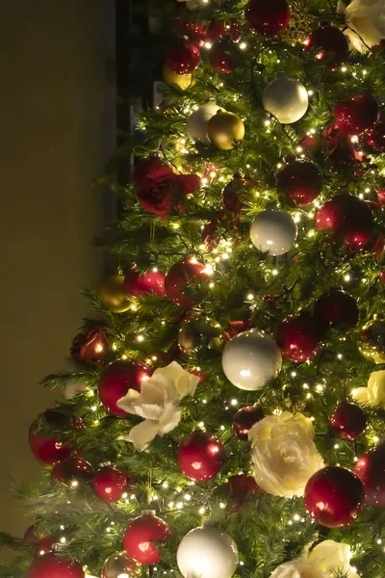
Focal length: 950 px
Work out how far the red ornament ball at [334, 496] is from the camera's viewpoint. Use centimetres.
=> 143 cm
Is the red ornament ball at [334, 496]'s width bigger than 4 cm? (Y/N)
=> Y
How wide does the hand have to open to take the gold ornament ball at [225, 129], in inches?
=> 3 in
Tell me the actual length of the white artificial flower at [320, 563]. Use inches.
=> 5 in
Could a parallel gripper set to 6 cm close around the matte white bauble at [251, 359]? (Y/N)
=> N
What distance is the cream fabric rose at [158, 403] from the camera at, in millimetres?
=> 1585 mm
